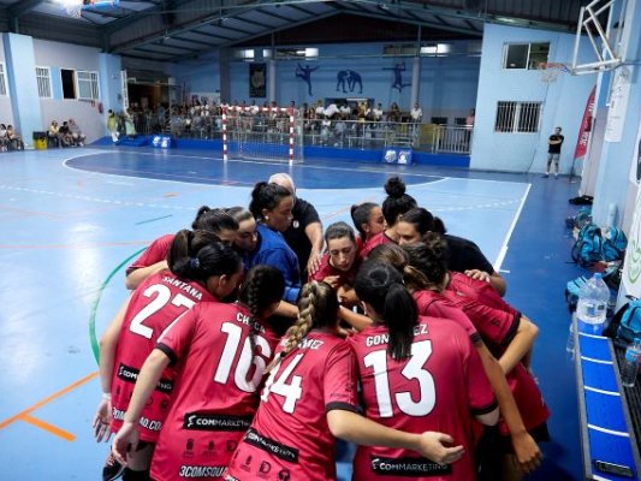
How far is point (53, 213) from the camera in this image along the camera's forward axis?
11.2m

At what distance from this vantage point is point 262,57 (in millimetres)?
32533

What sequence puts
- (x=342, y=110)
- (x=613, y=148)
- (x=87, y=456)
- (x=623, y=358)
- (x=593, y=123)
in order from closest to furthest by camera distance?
(x=87, y=456), (x=623, y=358), (x=613, y=148), (x=593, y=123), (x=342, y=110)

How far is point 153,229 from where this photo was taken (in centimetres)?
1001

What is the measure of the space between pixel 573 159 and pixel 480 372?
70.2ft

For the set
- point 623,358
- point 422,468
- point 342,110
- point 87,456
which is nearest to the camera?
point 422,468

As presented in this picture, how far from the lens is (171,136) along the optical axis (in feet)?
95.4

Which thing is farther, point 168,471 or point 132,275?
point 132,275

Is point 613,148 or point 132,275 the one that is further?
point 613,148

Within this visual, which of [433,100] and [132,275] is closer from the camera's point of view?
[132,275]

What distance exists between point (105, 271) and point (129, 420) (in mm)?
5688

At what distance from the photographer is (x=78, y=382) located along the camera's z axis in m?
4.45

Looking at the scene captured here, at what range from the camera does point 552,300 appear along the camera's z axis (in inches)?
266

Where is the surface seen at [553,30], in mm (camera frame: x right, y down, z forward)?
(9539, -8585, 19785)

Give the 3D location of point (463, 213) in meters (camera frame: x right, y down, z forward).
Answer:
(3.59, -0.68, 12.10)

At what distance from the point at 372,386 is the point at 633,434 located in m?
2.32

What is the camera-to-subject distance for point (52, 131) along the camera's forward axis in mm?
26352

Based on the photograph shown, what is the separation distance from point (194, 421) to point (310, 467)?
61 cm

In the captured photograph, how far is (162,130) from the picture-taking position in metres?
31.5

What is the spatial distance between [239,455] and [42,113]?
2956 centimetres

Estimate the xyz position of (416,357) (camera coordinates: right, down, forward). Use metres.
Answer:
(0.40, 0.49, 2.00)

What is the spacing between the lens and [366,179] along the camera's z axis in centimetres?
1764

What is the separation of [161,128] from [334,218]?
2414cm
